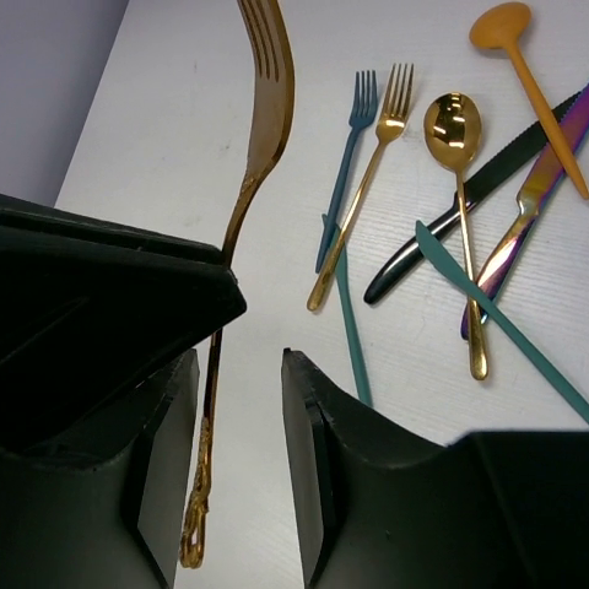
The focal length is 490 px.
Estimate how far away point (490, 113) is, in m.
0.353
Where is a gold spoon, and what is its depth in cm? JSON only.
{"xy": [453, 119], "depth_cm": 34.7}
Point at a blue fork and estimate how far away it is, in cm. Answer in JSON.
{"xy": [366, 92], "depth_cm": 41.6}
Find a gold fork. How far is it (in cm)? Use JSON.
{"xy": [395, 107], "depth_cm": 39.6}
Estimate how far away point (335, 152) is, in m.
0.426
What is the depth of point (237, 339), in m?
0.443
